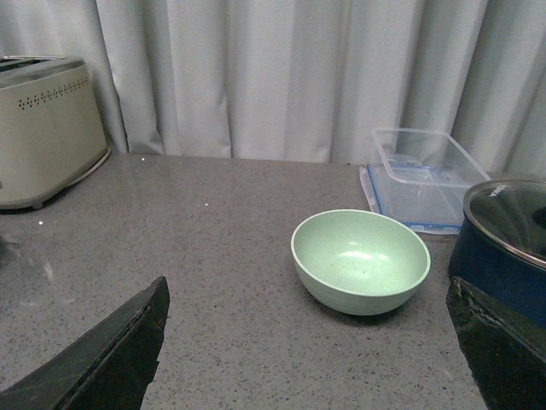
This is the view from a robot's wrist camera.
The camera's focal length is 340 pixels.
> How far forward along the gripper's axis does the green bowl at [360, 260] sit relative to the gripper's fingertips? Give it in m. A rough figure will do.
0.24 meters along the approach axis.
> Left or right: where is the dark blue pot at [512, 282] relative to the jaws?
Confirmed: right.
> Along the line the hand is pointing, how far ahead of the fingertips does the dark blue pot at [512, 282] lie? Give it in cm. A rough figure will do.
Around 15 centimeters to go.
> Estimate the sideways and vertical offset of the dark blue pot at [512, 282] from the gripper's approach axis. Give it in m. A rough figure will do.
To line the gripper up with the dark blue pot at [512, 282] in its own frame, it should move 0.20 meters right and 0.13 meters down.
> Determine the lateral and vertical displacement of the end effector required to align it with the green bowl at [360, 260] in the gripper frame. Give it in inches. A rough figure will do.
The alignment correction needed for the green bowl at [360, 260] in the end effector's frame is 4 inches right and 7 inches down.
